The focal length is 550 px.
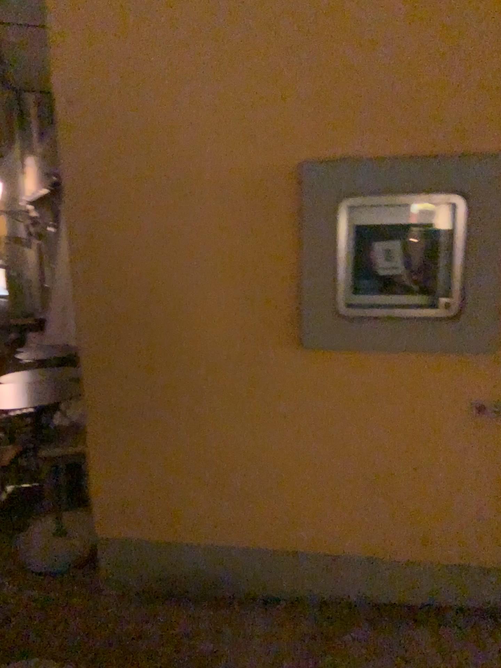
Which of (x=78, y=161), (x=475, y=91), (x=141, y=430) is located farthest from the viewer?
(x=141, y=430)

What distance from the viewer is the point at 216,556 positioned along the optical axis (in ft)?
7.99

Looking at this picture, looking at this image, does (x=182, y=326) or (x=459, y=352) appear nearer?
(x=459, y=352)

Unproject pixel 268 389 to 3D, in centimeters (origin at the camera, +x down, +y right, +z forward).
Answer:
(25, 8, 225)

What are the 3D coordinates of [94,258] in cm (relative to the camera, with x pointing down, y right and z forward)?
(-28, -64, 226)

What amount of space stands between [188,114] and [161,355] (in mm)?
949

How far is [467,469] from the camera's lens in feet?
7.23

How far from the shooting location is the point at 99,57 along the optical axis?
2.09 metres

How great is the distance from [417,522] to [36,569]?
1.89m

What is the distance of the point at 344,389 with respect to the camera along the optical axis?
2211mm

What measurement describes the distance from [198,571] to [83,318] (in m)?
1.23

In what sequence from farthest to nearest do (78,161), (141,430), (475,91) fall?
(141,430) > (78,161) > (475,91)

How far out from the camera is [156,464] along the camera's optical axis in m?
2.39

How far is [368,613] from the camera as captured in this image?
225 centimetres

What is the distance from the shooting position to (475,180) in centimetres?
193

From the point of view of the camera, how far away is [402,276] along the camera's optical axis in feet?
7.05

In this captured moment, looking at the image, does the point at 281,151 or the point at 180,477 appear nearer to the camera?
the point at 281,151

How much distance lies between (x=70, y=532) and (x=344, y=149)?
2406mm

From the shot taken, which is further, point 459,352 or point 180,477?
point 180,477

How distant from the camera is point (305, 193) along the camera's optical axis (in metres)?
2.02

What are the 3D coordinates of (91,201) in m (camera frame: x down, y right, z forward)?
(-0.50, -0.63, 2.21)

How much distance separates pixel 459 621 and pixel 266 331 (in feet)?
4.50

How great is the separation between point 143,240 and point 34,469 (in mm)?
2492
